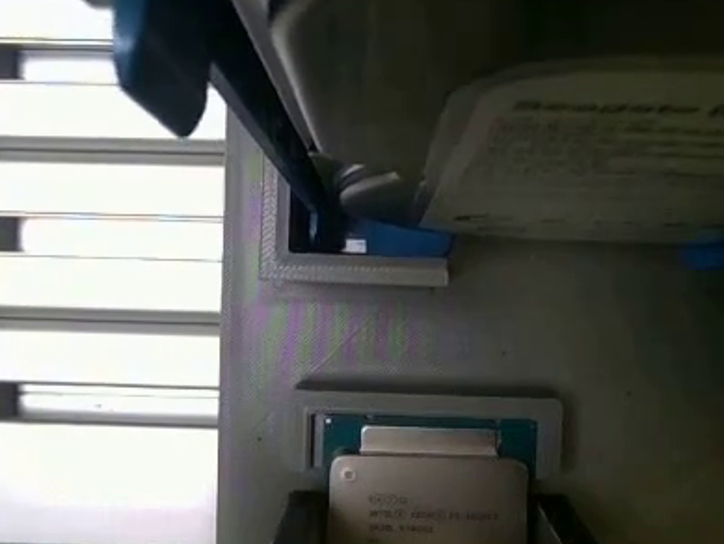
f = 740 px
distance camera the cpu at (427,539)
14.5 centimetres or so.
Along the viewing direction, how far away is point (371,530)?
Its depth is about 14.6 centimetres.
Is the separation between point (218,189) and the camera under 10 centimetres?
No
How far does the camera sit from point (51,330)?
Close to 17.4 centimetres.
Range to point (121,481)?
It's roughly 17.4 centimetres from the lens.
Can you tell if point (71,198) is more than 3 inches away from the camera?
Yes
